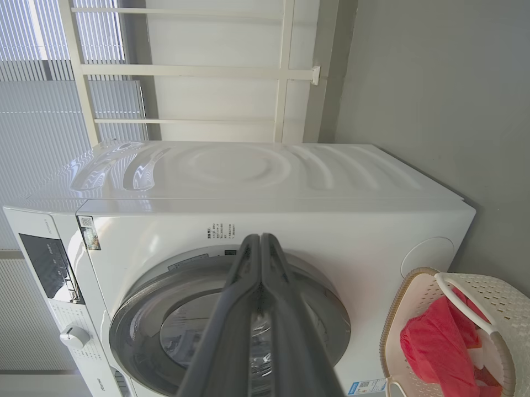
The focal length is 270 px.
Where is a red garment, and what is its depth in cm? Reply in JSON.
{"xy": [437, 335], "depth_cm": 38.6}
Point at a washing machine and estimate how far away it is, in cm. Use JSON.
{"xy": [133, 225], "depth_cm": 41.4}
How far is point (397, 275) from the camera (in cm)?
50.9
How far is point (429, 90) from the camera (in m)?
0.58
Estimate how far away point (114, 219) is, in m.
0.41
